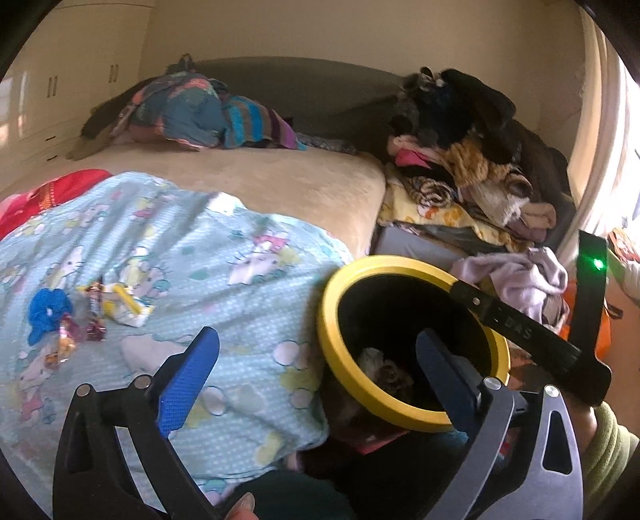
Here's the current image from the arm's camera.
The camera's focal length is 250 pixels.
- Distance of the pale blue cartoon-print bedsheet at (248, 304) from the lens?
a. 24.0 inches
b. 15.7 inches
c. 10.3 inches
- c. 10.3 inches
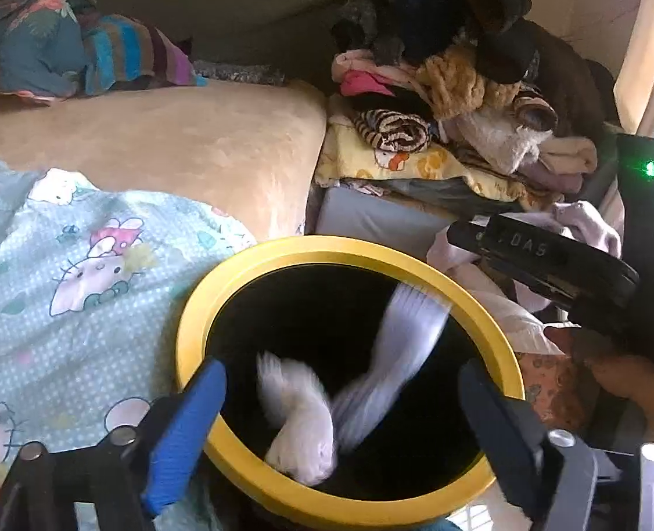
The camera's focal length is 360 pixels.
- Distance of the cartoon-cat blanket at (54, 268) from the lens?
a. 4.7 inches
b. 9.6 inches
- b. 9.6 inches
